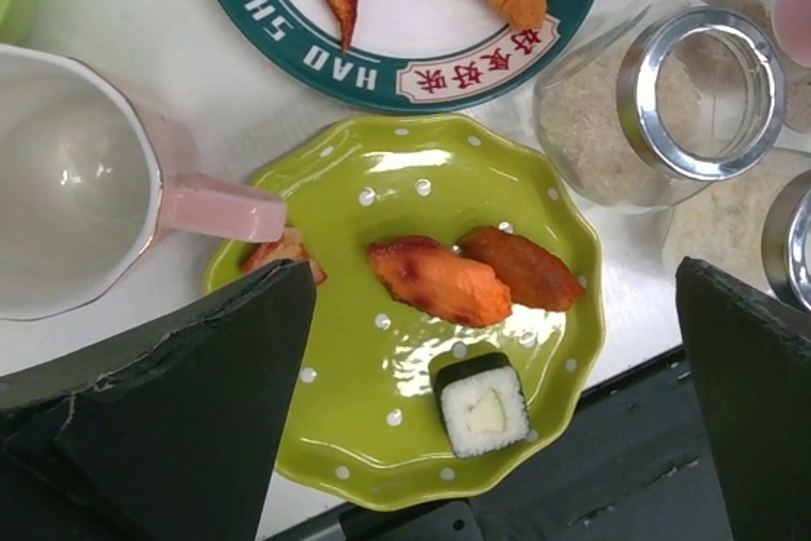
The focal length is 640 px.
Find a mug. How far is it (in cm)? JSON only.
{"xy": [40, 176], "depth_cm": 26.7}
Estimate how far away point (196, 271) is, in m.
0.301
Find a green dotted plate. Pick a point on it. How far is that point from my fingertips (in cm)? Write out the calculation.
Where the fingertips would meet: at (491, 275), depth ≈ 14.9 cm
Green dotted plate: at (396, 176), depth ≈ 31.5 cm
Ahead = object depth - fingertip depth = 31.5 - 14.9 = 16.6 cm
Right of the fingertips ≈ -4.9 cm
Down from the fingertips ≈ -2.9 cm
Straight-line distance = sqrt(ahead^2 + right^2 + down^2) = sqrt(16.6^2 + (-4.9)^2 + (-2.9)^2) = 17.5 cm
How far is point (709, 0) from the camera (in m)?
0.352
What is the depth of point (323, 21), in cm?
30.1
